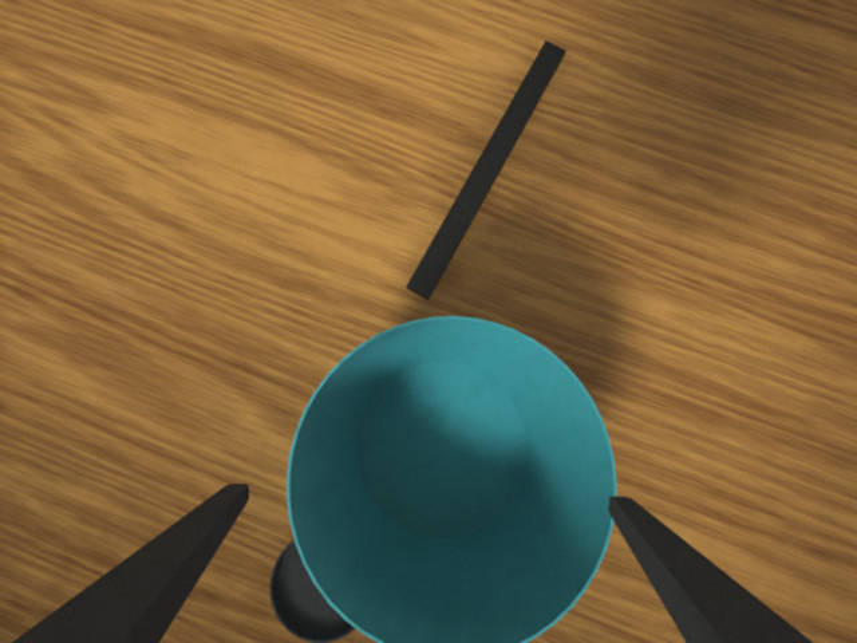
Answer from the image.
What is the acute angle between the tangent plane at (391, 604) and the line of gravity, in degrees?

5°

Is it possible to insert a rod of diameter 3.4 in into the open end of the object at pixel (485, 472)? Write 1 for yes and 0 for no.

1

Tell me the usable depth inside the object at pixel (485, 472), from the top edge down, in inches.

3.7 in

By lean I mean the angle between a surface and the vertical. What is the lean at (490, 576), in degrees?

8°

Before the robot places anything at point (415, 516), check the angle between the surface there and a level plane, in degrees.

0°

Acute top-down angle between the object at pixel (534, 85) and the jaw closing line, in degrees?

63°

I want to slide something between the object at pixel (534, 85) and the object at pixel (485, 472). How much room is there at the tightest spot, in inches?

1.5 in

